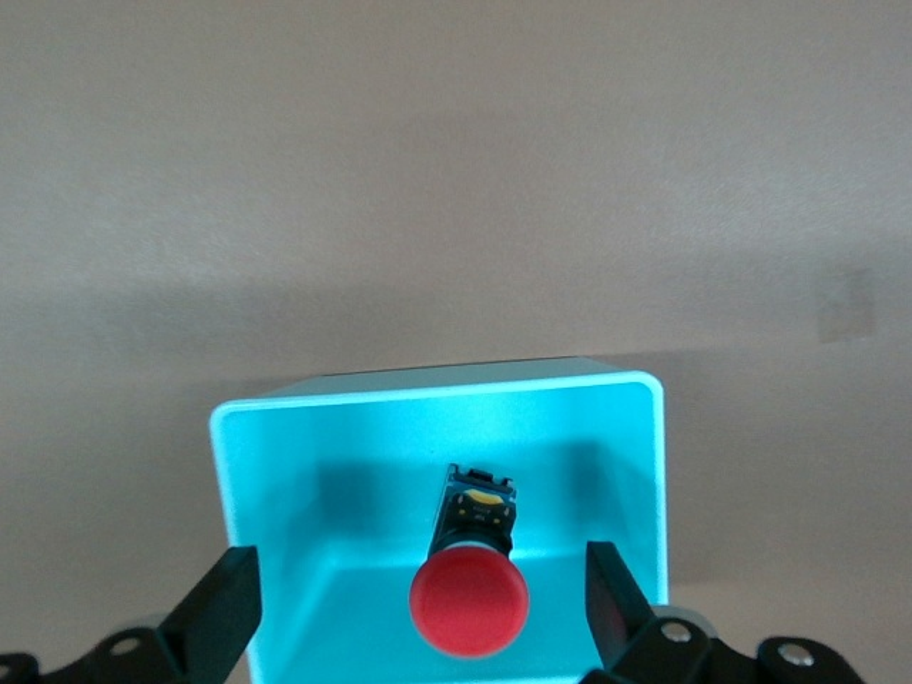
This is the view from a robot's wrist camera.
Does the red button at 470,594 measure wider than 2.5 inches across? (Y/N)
N.
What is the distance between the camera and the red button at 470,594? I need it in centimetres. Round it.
18 centimetres.
